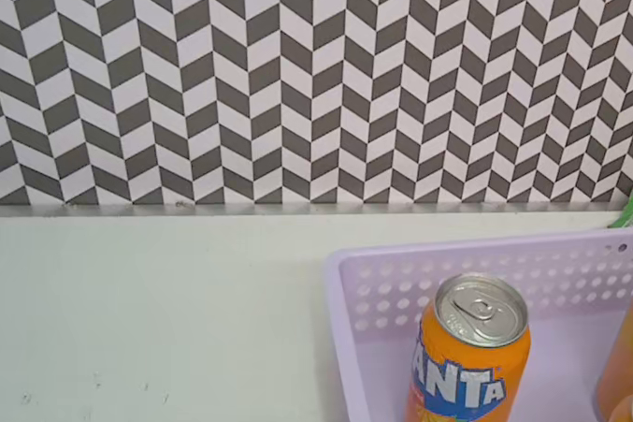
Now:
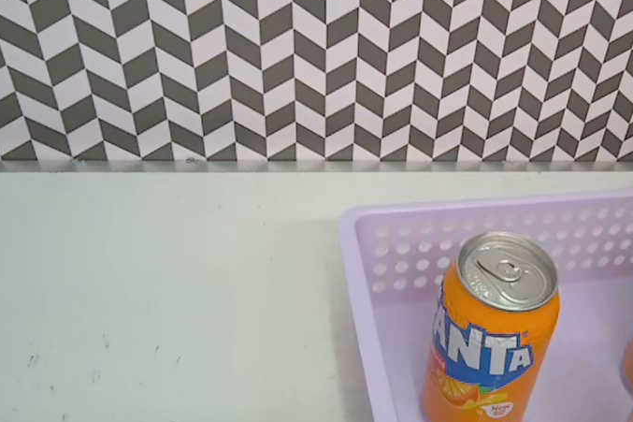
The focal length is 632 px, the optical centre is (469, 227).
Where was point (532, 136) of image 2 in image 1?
[509, 178]
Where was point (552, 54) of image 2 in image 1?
[527, 102]
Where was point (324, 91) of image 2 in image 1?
[310, 137]
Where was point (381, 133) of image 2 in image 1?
[364, 176]
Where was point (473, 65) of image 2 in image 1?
[452, 112]
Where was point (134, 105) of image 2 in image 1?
[126, 151]
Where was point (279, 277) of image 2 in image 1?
[265, 316]
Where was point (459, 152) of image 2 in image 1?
[440, 194]
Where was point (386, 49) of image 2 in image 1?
[369, 97]
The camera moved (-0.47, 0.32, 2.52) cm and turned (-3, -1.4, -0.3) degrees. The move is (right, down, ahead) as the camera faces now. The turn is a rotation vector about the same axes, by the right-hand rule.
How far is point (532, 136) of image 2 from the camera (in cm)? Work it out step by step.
Same point in image 1: (509, 178)
Lens distortion: small
With the camera's turn undone = (509, 178) rotated by (3, 1.4, 0.3) degrees = (525, 145)
Shift in y = 145 − 136 = 9 px, too small to triangulate
Depth by eye ≈ 60.6 cm
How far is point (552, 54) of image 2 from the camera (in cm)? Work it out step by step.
Same point in image 1: (527, 102)
Lens distortion: small, but non-square pixels can throw off triangulation
Depth by eye ≈ 55.7 cm
